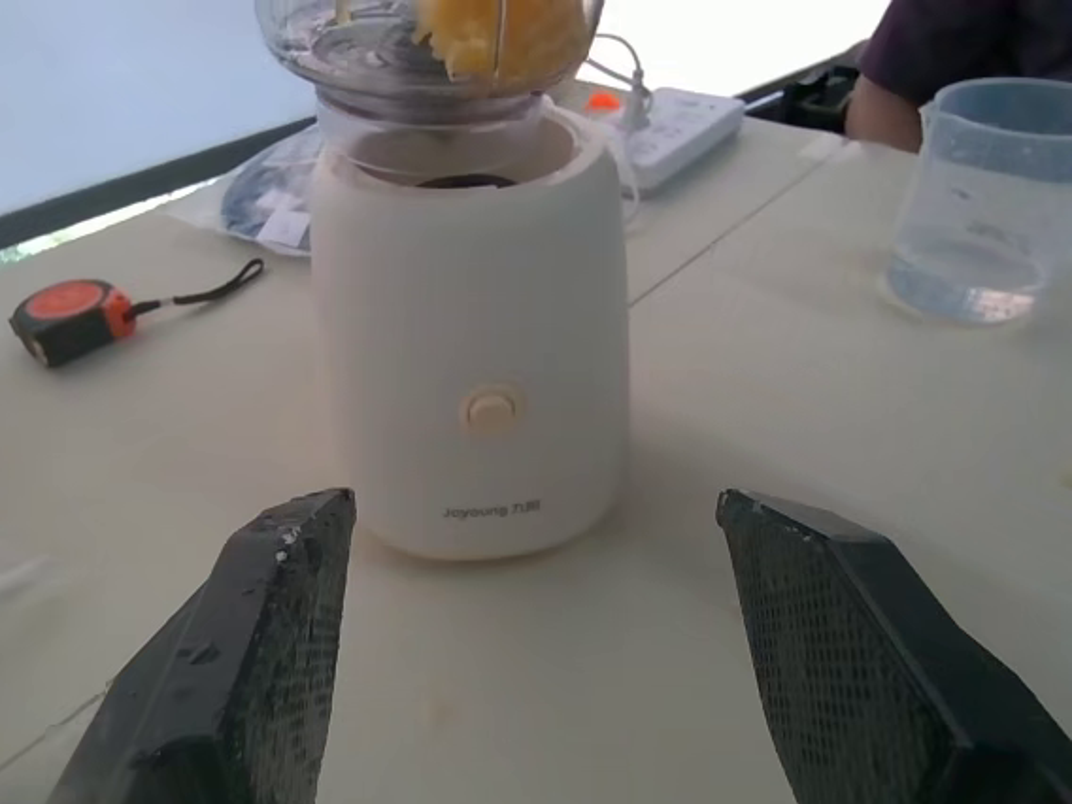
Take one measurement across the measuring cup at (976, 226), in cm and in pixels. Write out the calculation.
Actual span ≈ 13.3 cm
Edges: (976, 80), (976, 325)
Span in the image = 325 − 80 = 245 px
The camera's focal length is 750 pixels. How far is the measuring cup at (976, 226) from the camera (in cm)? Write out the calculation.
Depth = focal length × actual span / span in the image = 750 × 13.3 / 245 = 40.7 cm
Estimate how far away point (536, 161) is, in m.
0.251
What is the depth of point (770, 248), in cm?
50.1
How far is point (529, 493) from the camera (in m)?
0.297
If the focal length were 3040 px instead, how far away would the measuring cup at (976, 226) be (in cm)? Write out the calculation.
Depth = focal length × actual span / span in the image = 3040 × 13.3 / 245 = 165.0 cm
